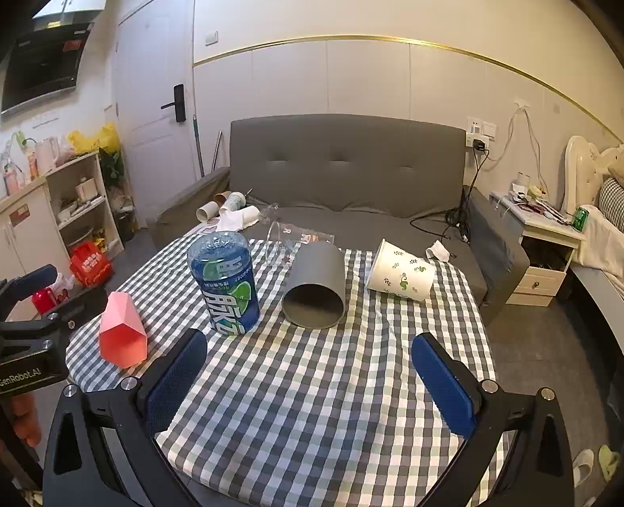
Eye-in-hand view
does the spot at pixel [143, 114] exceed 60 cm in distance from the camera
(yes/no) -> yes
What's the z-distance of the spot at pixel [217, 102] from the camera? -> 113.4 cm
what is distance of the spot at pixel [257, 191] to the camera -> 119.6 cm
